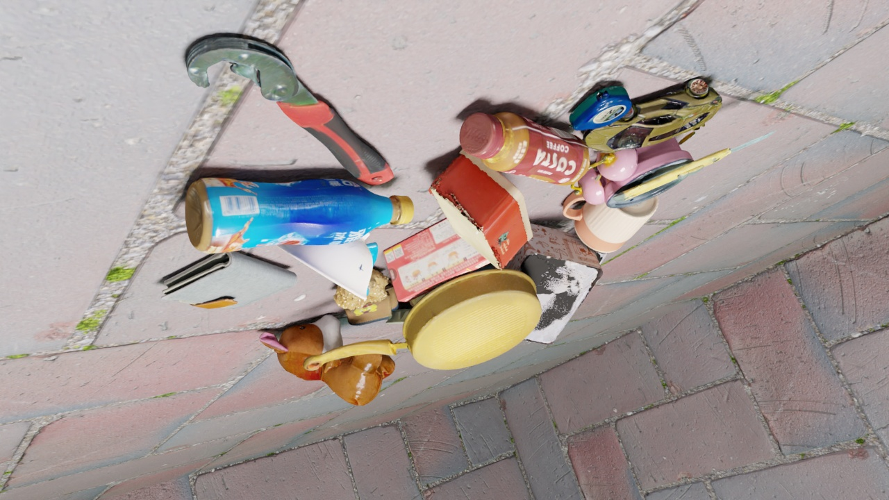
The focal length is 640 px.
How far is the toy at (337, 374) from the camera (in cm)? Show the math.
Edges: (265, 331), (369, 402)
True size ~ 20.4 cm
Size in pixels = sqrt((369 - 265)**2 + (402 - 331)**2) = 126 px
Distance from the camera = focal length * true size / size in pixels = 640 * 20.4 / 126 = 103.6 cm
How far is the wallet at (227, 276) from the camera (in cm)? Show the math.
Edges: (162, 291), (297, 278)
True size ~ 16.0 cm
Size in pixels = sqrt((297 - 162)**2 + (291 - 278)**2) = 136 px
Distance from the camera = focal length * true size / size in pixels = 640 * 16.0 / 136 = 75.3 cm
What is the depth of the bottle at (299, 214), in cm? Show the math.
Edges: (185, 214), (413, 214)
True size ~ 21.6 cm
Size in pixels = 413 - 185 = 228 px
Distance from the camera = focal length * true size / size in pixels = 640 * 21.6 / 228 = 60.6 cm
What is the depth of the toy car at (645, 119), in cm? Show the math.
Edges: (571, 125), (722, 102)
True size ~ 17.1 cm
Size in pixels = sqrt((722 - 571)**2 + (125 - 102)**2) = 153 px
Distance from the camera = focal length * true size / size in pixels = 640 * 17.1 / 153 = 71.5 cm
